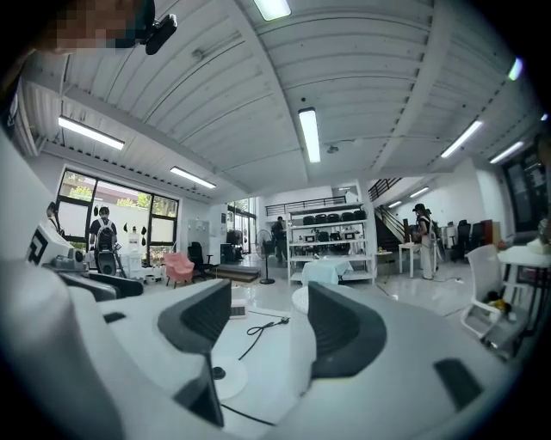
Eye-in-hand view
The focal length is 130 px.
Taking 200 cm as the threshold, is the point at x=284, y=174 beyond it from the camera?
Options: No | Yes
Yes
